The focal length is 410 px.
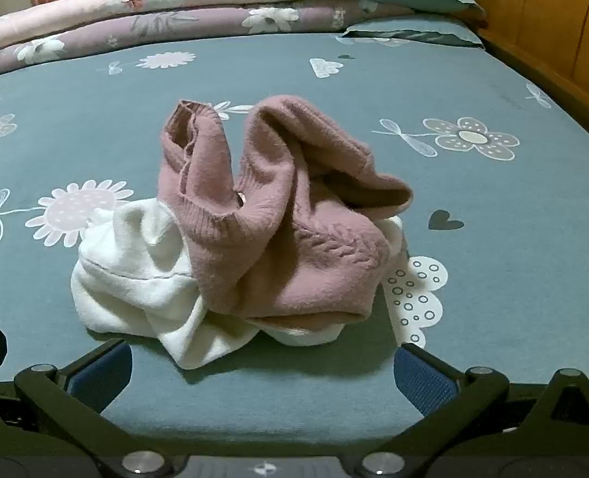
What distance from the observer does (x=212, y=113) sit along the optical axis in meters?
0.326

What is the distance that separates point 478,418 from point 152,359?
289mm

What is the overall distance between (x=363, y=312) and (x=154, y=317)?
158 mm

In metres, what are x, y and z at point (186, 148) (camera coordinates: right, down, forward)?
(-0.086, -0.073, 0.317)

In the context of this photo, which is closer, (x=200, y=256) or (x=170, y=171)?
(x=200, y=256)

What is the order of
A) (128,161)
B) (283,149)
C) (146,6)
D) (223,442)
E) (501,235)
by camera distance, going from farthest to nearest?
(146,6)
(128,161)
(501,235)
(283,149)
(223,442)

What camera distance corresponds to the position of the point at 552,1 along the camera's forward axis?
69.6 centimetres

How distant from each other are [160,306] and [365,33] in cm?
102.0

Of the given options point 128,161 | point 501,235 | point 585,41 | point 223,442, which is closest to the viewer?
point 223,442

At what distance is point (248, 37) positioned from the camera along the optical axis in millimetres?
1028

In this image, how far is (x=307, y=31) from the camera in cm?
107.2

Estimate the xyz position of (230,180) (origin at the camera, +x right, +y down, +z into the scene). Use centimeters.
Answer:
(-5.1, -4.7, 32.3)

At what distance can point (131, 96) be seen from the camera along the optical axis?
712 mm

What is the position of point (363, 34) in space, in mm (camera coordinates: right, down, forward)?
(199, -572, 1035)

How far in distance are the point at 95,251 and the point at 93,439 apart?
27.4 cm

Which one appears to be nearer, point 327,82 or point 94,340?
point 94,340

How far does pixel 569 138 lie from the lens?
0.606 m

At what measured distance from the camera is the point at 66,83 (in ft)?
2.718

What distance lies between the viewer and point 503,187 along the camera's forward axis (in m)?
0.480

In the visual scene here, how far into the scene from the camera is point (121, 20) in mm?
1020

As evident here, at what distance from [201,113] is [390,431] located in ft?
0.954

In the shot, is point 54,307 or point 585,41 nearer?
point 54,307

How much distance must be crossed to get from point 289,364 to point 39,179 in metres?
0.455
